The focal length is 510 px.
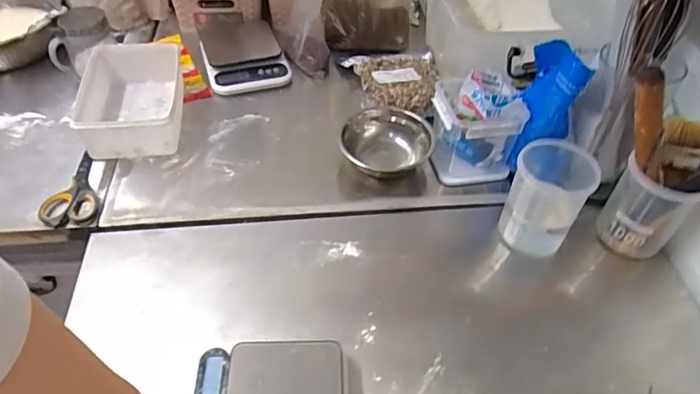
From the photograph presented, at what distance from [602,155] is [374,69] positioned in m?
0.412

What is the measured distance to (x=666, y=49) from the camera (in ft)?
2.080

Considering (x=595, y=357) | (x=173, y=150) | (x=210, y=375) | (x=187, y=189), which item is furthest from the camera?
(x=173, y=150)

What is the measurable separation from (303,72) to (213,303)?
505mm

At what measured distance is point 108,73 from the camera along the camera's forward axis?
0.925 meters

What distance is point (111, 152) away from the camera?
0.787 meters

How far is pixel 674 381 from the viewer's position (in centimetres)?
57.5

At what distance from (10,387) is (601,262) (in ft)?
2.419

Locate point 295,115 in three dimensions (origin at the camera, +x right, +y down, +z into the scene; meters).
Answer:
(-0.096, -0.142, 0.892)

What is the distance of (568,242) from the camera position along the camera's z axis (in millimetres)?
782

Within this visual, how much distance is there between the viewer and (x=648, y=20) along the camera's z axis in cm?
59.8

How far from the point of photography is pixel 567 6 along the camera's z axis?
854 mm

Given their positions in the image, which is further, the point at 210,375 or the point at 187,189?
the point at 187,189

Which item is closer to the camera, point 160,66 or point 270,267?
point 270,267

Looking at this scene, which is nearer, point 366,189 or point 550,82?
point 550,82

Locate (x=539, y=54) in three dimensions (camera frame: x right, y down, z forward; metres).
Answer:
(0.267, -0.200, 0.720)

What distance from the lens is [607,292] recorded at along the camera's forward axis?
2.384 ft

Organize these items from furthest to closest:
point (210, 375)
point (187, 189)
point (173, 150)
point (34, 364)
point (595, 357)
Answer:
1. point (173, 150)
2. point (187, 189)
3. point (595, 357)
4. point (210, 375)
5. point (34, 364)

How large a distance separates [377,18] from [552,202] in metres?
0.556

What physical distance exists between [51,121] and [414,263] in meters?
0.649

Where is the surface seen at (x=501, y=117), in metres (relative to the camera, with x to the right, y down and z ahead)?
(0.218, -0.115, 0.734)

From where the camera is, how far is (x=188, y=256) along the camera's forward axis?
0.696 m

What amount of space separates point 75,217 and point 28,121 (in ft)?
0.842
